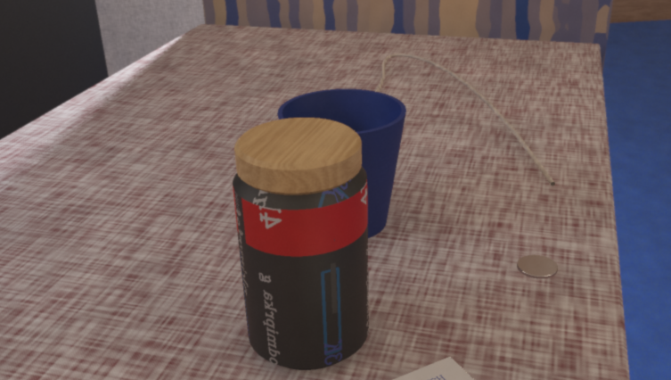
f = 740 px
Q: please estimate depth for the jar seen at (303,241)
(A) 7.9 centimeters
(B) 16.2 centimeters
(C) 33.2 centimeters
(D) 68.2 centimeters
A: C
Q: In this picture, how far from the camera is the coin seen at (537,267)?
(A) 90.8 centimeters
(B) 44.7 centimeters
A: B
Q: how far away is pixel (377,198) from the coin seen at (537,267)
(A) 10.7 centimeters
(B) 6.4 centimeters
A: A
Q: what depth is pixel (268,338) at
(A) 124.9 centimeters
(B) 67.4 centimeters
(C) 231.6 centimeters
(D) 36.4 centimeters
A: D
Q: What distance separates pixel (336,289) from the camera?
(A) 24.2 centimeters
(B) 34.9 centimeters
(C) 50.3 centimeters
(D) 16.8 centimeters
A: B
